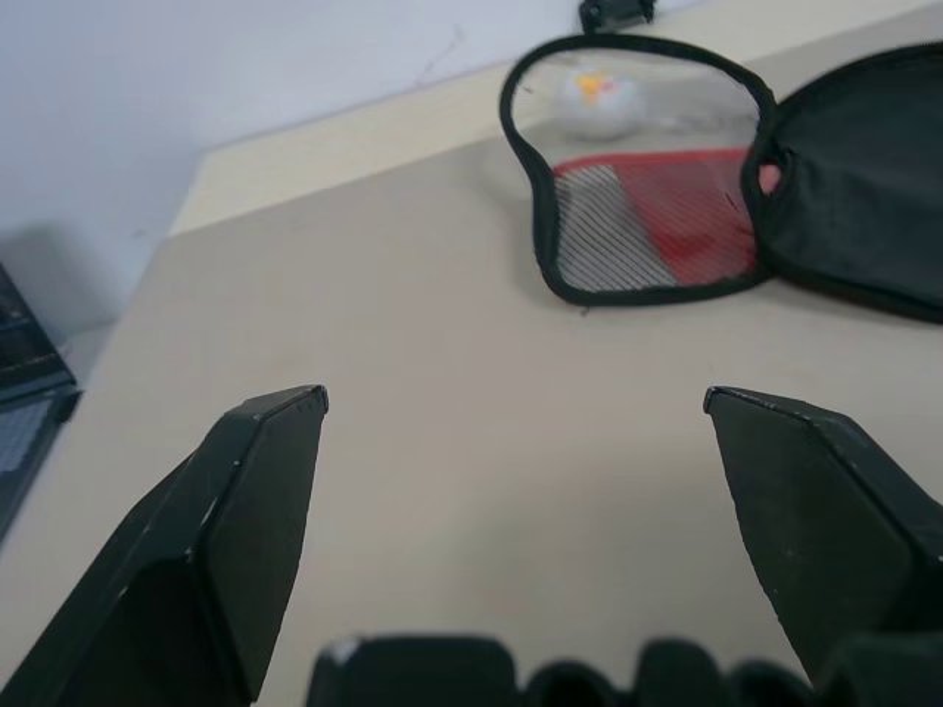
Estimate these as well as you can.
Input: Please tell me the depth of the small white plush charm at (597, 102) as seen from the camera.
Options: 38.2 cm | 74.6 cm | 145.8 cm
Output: 38.2 cm
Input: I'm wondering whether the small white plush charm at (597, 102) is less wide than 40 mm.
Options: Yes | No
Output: No
